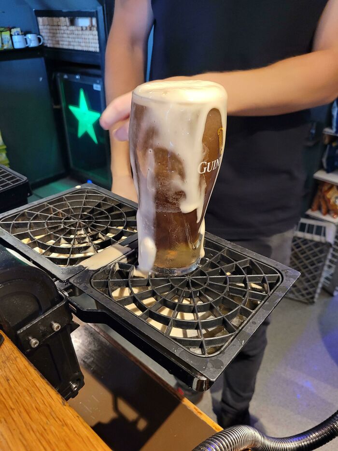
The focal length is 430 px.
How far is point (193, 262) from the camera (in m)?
0.41
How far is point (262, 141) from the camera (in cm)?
52.7
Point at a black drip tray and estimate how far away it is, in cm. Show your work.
Position in the image: (189, 307)
Opposite edges: (77, 312), (280, 299)
Size in pixels = sqrt((280 - 77)**2 + (312 - 299)**2) = 203 px
Real size ~ 17.5 cm
Depth = focal length * real size / size in pixels = 430 * 17.5 / 203 = 37.1 cm
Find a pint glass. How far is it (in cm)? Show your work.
Position in the image: (175, 169)
Opposite edges: (166, 275), (182, 82)
Size in pixels = sqrt((182 - 166)**2 + (275 - 82)**2) = 194 px
Real size ~ 16.2 cm
Depth = focal length * real size / size in pixels = 430 * 16.2 / 194 = 35.9 cm
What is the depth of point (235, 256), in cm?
43.0
